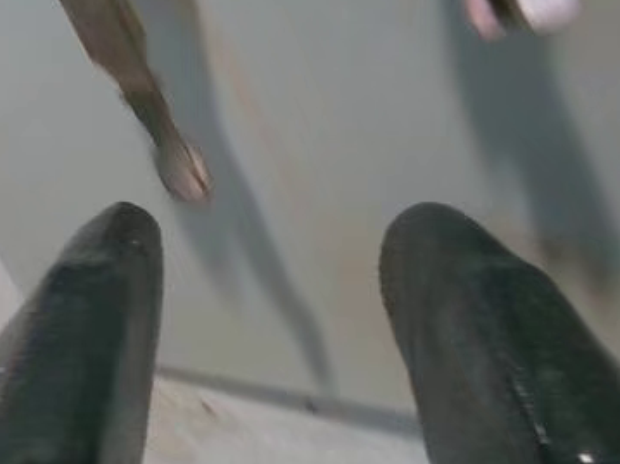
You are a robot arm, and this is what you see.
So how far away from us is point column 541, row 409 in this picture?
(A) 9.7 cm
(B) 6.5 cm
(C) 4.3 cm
(B)
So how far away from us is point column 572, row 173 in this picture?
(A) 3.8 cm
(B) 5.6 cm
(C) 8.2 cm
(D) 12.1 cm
(C)
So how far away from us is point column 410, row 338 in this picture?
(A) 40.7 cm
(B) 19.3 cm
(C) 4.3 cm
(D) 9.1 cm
(D)
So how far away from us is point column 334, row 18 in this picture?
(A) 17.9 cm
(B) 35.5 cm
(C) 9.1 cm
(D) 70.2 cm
(C)
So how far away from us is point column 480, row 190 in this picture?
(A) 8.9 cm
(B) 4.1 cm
(A)
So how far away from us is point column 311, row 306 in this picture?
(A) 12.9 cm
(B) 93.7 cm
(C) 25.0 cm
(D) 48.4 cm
(A)
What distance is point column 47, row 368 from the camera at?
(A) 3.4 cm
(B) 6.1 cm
(B)
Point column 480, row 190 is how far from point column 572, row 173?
1.1 cm.
